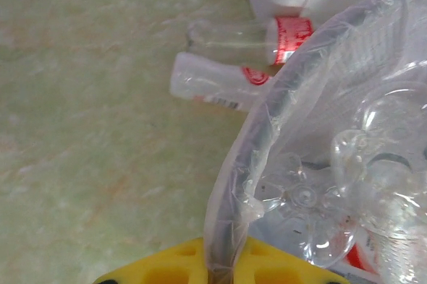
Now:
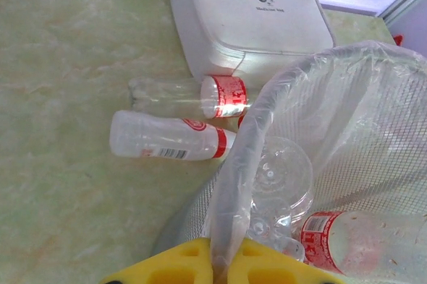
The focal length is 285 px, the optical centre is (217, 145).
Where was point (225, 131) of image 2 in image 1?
hidden
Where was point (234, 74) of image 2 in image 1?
[301, 14]
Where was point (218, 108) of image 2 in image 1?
[278, 51]
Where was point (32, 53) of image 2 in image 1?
[105, 14]
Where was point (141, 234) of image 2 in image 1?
[199, 180]
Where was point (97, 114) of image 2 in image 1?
[161, 67]
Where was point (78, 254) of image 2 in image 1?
[144, 193]
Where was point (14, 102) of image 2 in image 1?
[92, 61]
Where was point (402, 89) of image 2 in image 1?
out of view
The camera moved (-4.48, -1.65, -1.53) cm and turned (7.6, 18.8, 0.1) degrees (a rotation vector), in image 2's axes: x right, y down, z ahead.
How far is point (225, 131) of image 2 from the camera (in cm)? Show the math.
Match in image 1: hidden, so can't triangulate
Depth by eye ≈ 39.8 cm
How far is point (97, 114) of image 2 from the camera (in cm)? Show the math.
Match in image 1: (161, 67)
Lens distortion: small
With the camera's turn undone = (161, 67) rotated by (-7.6, -18.8, -0.1) degrees = (56, 100)
Shift in x = 56 − 97 = -41 px
Pixels from centre = 56 − 217 = -161 px
Depth = (focal length × move right − pixels from centre × move ahead) ÷ shift = (285 × (-4.48) − (-161) × (-1.53)) ÷ (-41) = (-1276.8 − 246.33) ÷ (-41) = -1523.13 ÷ (-41) = 37.1 cm
